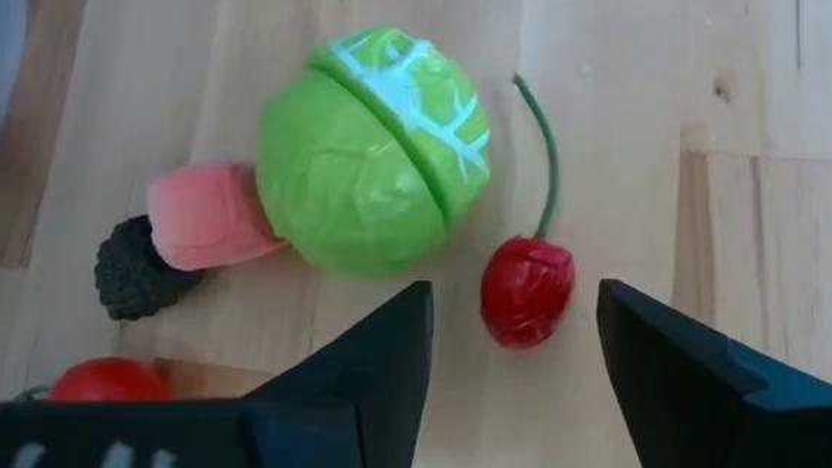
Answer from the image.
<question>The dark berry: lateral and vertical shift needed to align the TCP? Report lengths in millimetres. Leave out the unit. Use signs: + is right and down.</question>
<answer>-92, -4</answer>
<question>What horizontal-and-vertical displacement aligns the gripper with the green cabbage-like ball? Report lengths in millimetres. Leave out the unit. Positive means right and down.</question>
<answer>-30, -31</answer>
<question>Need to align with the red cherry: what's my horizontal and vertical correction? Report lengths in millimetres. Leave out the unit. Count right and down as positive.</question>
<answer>1, -3</answer>
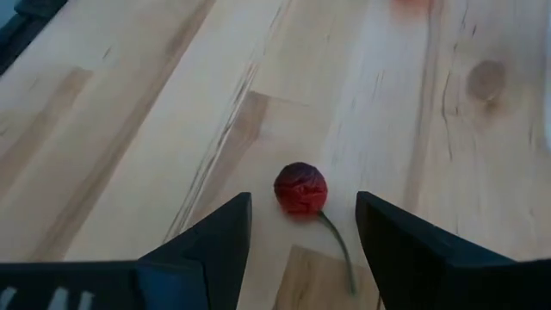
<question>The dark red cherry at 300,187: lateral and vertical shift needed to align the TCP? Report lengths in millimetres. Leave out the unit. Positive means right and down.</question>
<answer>-3, -9</answer>
